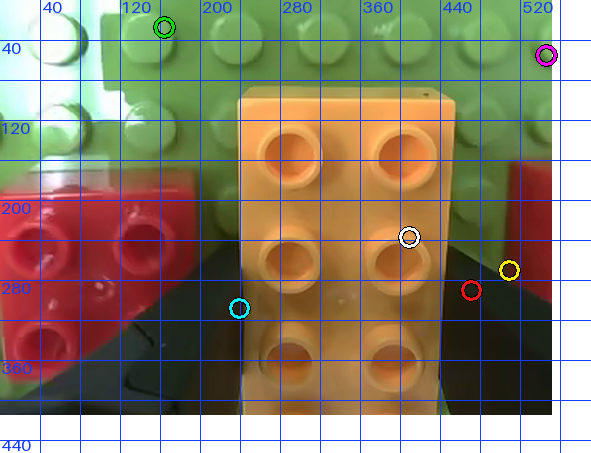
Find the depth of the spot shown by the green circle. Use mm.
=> roughly 109 mm
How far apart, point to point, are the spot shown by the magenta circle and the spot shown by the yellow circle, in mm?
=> roughly 45 mm
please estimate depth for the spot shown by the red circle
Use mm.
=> roughly 86 mm
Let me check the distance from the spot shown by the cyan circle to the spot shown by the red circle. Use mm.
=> roughly 33 mm
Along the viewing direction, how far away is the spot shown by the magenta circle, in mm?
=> roughly 118 mm
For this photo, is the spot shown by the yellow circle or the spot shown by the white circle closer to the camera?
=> the spot shown by the white circle
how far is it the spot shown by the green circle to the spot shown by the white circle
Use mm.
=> roughly 57 mm
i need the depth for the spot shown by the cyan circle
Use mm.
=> roughly 90 mm
